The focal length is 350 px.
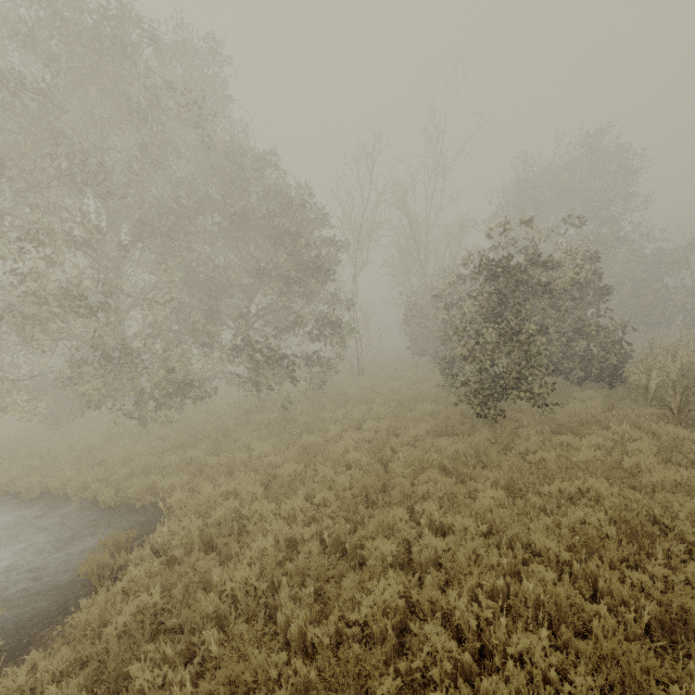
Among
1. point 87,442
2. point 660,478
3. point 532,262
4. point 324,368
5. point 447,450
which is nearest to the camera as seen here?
point 660,478

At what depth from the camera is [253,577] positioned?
15.5 feet

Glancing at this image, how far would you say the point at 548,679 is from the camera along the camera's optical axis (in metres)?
3.31

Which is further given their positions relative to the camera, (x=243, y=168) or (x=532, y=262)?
(x=243, y=168)

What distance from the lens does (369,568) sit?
488cm

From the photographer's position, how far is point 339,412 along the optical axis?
13.2m

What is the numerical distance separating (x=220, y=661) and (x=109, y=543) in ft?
11.3

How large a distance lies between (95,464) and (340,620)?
10.1 m

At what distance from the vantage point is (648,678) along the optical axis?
9.86 ft

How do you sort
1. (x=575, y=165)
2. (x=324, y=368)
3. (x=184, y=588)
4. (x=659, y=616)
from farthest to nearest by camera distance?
(x=575, y=165) → (x=324, y=368) → (x=184, y=588) → (x=659, y=616)

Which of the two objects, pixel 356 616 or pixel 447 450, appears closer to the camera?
pixel 356 616

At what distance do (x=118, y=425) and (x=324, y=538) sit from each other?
41.5 feet

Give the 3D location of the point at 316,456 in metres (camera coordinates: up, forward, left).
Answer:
(-3.12, 9.92, 0.88)

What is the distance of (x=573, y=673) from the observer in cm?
314

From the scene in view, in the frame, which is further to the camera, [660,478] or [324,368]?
[324,368]

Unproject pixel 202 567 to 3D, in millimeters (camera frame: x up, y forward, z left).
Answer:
(-3369, 5324, 2221)

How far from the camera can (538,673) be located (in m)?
3.20

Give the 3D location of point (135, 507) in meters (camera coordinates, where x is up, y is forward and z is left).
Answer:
(-3.89, 8.44, 5.15)

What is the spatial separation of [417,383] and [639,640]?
1373 cm

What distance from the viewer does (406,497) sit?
6.76m

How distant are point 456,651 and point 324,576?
2.09 metres

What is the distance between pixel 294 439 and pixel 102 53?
13153 mm

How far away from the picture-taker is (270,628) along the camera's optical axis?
4.49 meters
